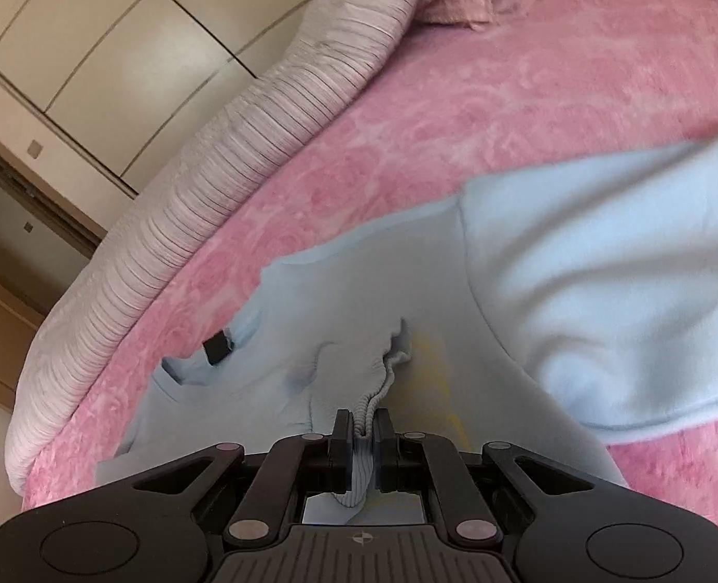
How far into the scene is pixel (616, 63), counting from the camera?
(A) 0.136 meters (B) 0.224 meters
B
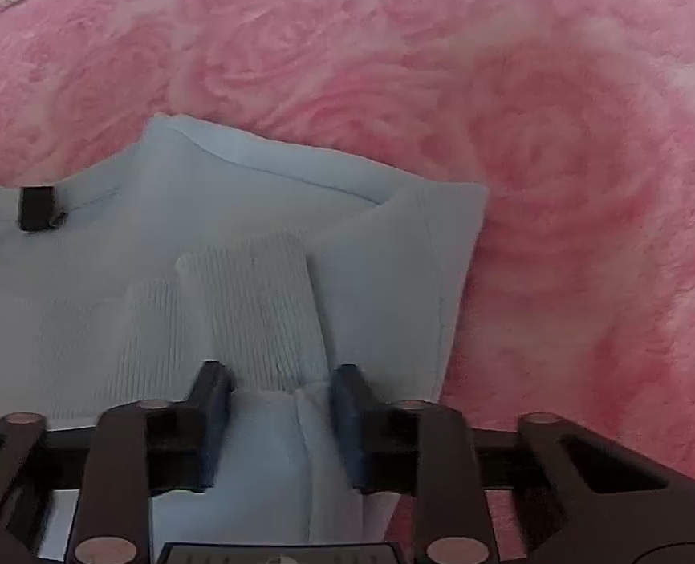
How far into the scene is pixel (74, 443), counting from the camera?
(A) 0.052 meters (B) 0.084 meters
B
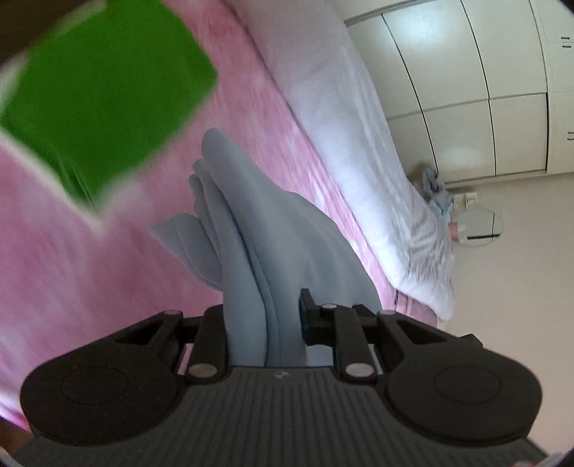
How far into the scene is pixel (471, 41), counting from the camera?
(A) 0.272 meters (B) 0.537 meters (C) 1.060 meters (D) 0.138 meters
C
